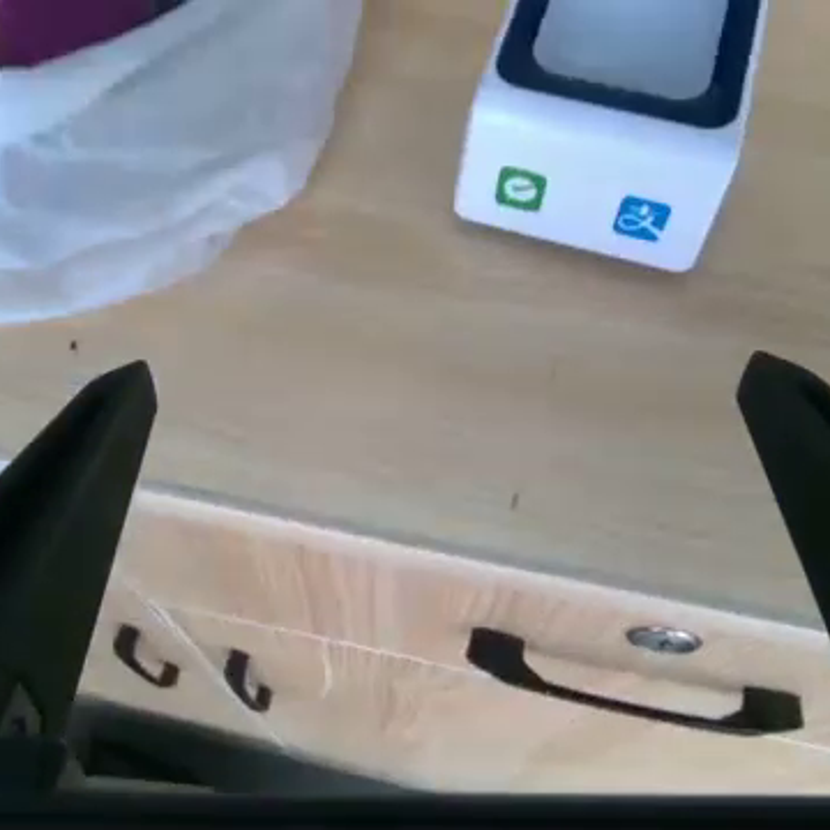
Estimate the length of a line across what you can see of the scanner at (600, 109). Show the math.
Actual size ≈ 9.4 cm
Edges: (481, 82), (744, 142)
Apparent size = √((744 − 481)² + (142 − 82)²) = 270 px
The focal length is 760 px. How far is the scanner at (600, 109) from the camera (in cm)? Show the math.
Depth = focal length × actual size ÷ apparent size = 760 × 9.4 ÷ 270 = 26.5 cm
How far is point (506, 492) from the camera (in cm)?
25.8
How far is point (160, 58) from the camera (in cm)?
24.0
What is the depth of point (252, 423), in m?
0.262
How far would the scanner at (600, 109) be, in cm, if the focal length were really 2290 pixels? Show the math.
Depth = focal length × actual size ÷ apparent size = 2290 × 9.4 ÷ 270 = 79.7 cm
